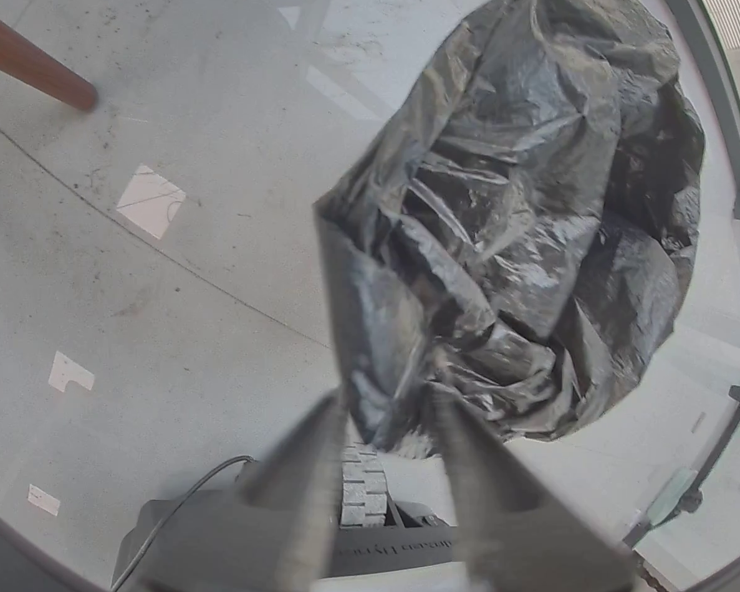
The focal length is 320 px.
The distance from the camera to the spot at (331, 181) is 32.1 cm.
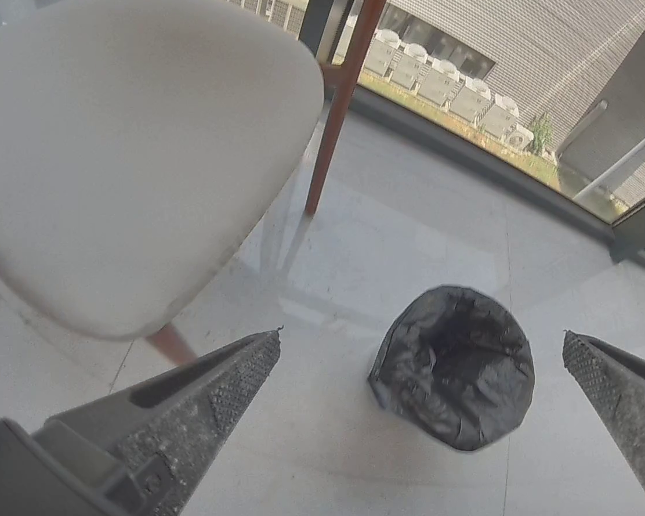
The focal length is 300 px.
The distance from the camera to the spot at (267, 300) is 62.4 cm.
